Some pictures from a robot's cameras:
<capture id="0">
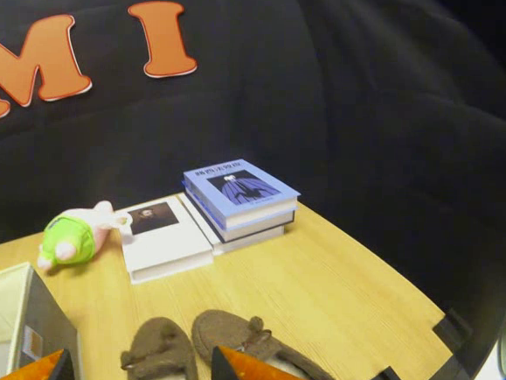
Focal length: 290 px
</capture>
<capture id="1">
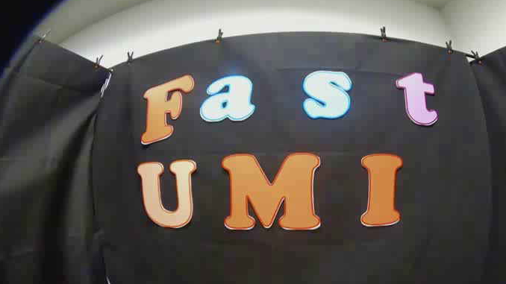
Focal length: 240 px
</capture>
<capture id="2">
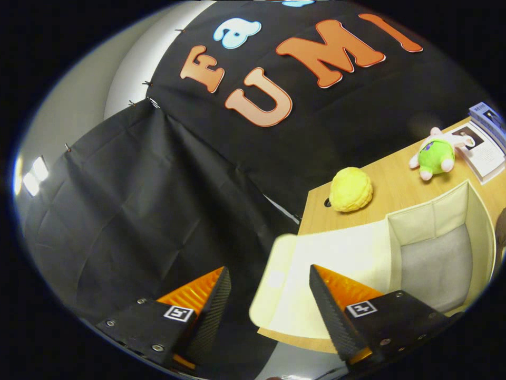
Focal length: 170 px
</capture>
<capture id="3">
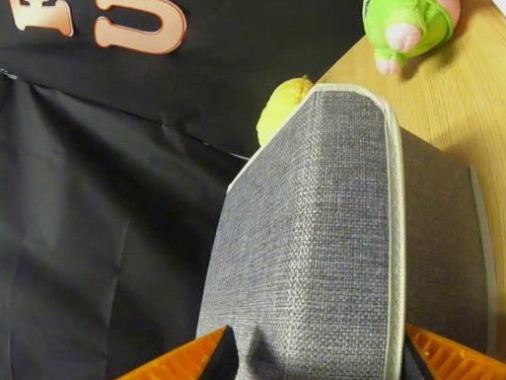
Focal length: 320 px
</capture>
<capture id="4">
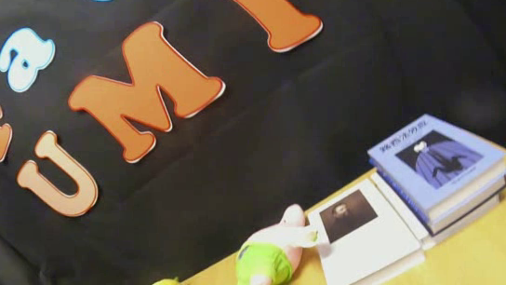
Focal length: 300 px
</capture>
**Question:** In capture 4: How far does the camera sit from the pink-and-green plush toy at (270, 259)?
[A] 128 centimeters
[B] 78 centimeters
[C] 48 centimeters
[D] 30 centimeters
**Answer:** [C]

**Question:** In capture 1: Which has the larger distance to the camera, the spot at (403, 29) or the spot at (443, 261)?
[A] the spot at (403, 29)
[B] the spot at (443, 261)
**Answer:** [A]

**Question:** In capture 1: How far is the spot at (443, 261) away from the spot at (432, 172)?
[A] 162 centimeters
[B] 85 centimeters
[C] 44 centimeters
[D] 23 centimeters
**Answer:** [C]

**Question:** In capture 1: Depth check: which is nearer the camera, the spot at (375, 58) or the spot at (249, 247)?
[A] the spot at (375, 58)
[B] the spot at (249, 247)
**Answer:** [B]

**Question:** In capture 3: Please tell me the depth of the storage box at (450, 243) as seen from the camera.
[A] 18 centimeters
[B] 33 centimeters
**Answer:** [A]

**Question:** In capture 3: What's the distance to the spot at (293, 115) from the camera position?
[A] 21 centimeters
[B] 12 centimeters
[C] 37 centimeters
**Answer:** [A]

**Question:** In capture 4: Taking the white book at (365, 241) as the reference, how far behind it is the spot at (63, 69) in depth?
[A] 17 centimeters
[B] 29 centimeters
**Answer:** [B]

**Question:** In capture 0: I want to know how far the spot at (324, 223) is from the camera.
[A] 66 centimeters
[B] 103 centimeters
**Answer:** [A]

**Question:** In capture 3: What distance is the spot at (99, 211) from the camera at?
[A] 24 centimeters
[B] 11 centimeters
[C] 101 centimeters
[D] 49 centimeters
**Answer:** [C]

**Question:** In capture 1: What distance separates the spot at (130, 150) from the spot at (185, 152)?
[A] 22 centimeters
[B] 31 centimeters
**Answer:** [B]

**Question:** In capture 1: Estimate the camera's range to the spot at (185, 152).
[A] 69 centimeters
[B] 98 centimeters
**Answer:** [B]

